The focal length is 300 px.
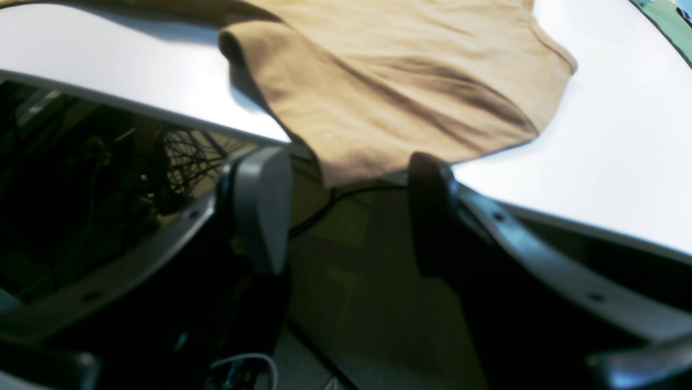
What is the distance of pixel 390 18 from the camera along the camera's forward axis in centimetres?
24.5

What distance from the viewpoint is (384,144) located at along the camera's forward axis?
0.154 m

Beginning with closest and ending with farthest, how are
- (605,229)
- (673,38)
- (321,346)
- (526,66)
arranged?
(605,229) → (526,66) → (673,38) → (321,346)

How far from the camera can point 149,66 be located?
178 millimetres

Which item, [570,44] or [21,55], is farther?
[570,44]

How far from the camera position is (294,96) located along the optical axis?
0.549ft

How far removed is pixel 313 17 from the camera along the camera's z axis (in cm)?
22.9

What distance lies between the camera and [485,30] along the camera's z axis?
0.250 metres

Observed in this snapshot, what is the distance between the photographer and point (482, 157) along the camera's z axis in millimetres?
165

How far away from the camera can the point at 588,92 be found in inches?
8.76

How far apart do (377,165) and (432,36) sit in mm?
149

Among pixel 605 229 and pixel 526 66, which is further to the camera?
pixel 526 66

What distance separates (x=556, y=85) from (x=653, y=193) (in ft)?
0.306

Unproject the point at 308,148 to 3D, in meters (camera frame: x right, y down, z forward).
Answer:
(-0.020, -0.024, 0.151)

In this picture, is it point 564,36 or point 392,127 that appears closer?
point 392,127

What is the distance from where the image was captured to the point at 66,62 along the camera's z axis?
0.171 m

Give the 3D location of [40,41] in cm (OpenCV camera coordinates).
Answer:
(-18.9, -9.4, 17.8)

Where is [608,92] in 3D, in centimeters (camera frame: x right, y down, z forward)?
(20.3, -8.0, 22.8)

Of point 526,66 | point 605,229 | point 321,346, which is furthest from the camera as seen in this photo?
point 321,346

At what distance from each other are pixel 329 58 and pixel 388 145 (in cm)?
7.4

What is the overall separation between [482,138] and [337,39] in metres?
0.124

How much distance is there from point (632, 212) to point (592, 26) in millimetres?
259
